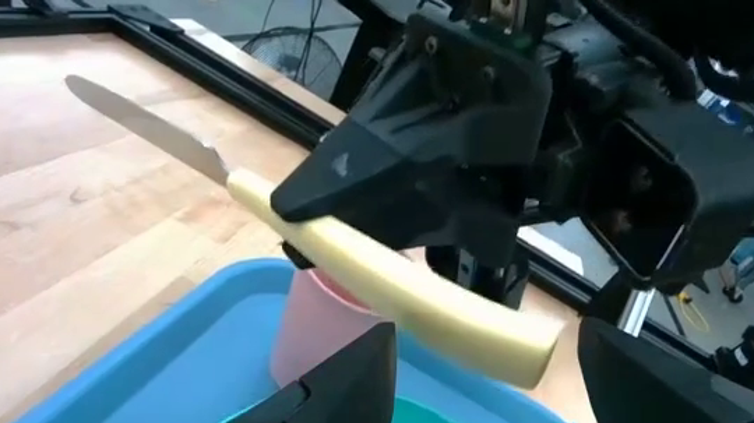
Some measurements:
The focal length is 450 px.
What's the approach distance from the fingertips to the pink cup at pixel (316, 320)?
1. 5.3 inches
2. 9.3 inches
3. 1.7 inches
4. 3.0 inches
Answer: 1
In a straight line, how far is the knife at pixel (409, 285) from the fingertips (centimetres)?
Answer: 2.2 centimetres
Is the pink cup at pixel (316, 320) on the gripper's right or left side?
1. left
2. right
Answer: 1
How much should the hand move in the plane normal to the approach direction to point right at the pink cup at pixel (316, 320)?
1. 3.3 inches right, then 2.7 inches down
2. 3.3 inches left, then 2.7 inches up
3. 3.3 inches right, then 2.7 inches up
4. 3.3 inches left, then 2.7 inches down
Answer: 4
